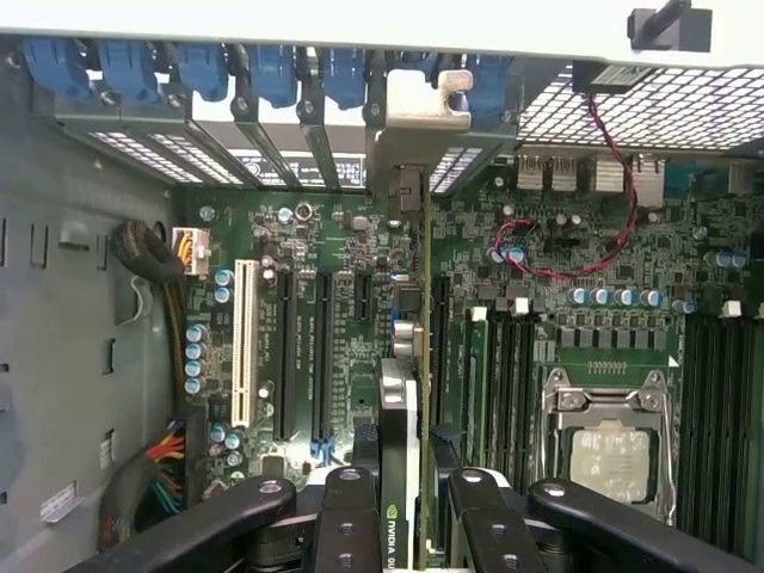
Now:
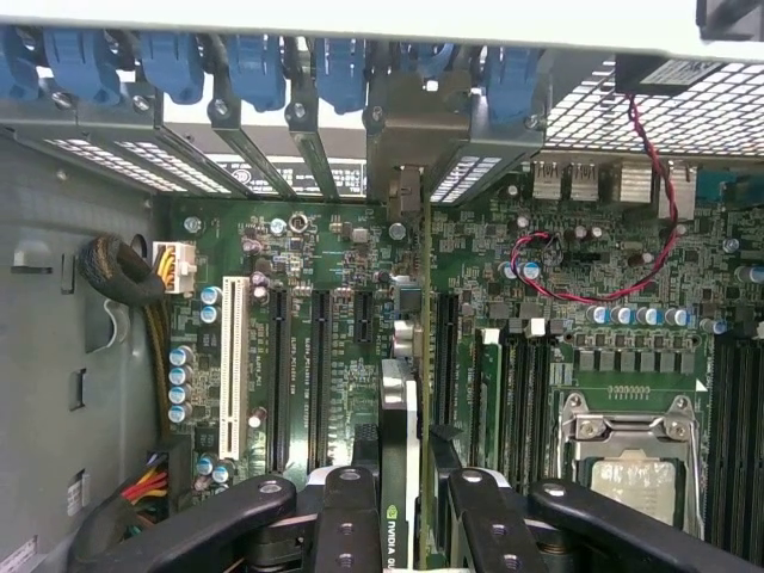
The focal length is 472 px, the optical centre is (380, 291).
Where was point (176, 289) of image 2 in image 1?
[193, 271]
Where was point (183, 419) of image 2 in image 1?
[198, 391]
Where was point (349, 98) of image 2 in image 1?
[351, 97]
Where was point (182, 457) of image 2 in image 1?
[197, 426]
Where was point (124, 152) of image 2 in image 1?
[154, 144]
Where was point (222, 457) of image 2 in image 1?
[234, 425]
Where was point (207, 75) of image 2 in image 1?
[230, 77]
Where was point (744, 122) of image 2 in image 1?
[698, 118]
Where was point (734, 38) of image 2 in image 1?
[658, 48]
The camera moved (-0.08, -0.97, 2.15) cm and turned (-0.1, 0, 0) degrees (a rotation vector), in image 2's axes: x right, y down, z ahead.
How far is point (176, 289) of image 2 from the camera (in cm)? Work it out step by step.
Same point in image 1: (193, 271)
Lens distortion: small
Corrected for the turn = (193, 271) rotated by (0.1, 0, 0) degrees = (193, 270)
Parallax in y = 270 - 289 = -19 px
Pixels from centre = 270 - 291 = -21 px
Depth = (focal length × move down - pixels from centre × move ahead) / parallax = (472 × (-0.97) - (-21) × 2.15) / (-19) = (-457.84 - (-45.15)) / (-19) = -412.69 / (-19) = 21.7 cm
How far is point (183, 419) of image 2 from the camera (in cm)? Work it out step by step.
Same point in image 1: (198, 391)
Lens distortion: small
Corrected for the turn = (198, 391) rotated by (0.1, 0, 0) degrees = (198, 390)
Parallax in y = 390 - 419 = -29 px
Pixels from centre = 390 - 291 = 99 px
Depth = (focal length × move down - pixels from centre × move ahead) / parallax = (472 × (-0.97) - 99 × 2.15) / (-29) = (-457.84 - 212.85) / (-29) = -670.69 / (-29) = 23.1 cm
